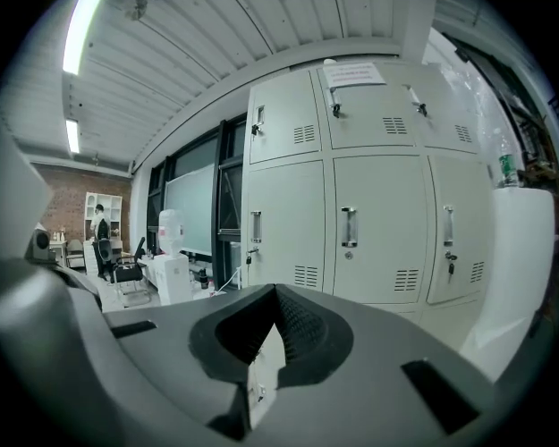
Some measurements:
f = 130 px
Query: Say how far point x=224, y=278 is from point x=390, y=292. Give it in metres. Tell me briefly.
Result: Measured in 3D, the distance from point x=224, y=278 to point x=390, y=292 is 1.702 m.
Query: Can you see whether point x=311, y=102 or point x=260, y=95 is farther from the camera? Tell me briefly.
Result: Measured from the camera, the farther of point x=311, y=102 and point x=260, y=95 is point x=260, y=95.
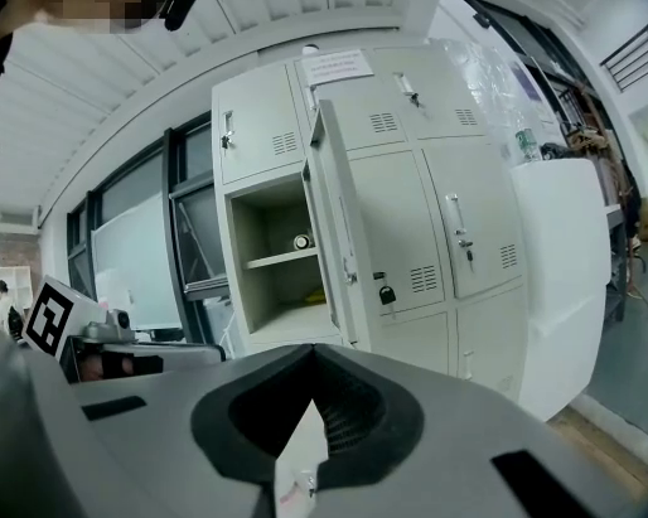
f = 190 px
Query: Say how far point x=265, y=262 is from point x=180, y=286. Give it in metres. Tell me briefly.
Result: Measured in 3D, the distance from point x=265, y=262 to point x=180, y=286 is 1.233 m.
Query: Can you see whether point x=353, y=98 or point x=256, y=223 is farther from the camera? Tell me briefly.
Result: Measured from the camera, the farther of point x=353, y=98 and point x=256, y=223 is point x=256, y=223.
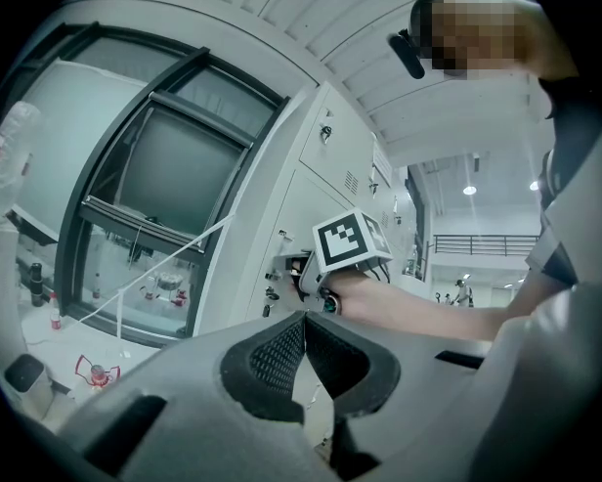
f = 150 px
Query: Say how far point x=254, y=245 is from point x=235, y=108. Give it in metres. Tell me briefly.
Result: Measured in 3D, the distance from point x=254, y=245 to point x=235, y=108 is 1.437 m.
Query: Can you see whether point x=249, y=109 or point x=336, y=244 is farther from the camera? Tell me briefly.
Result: Measured from the camera, the farther of point x=249, y=109 and point x=336, y=244 is point x=249, y=109.
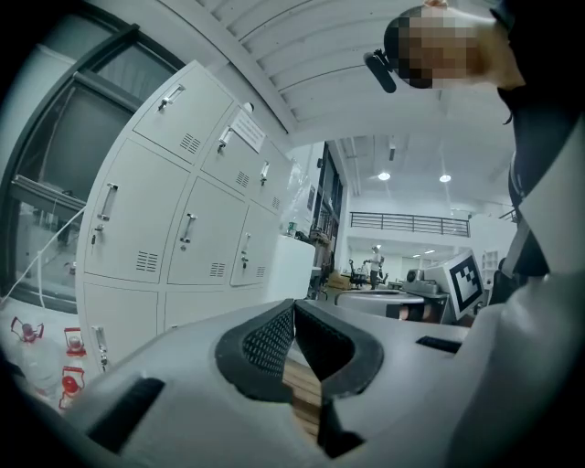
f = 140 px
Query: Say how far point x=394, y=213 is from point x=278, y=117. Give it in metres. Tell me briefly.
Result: Measured in 3D, the distance from point x=394, y=213 to point x=278, y=117 is 5.458 m.
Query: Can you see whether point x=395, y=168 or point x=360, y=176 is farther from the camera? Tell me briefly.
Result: Measured from the camera, the farther of point x=395, y=168 and point x=360, y=176 is point x=360, y=176.
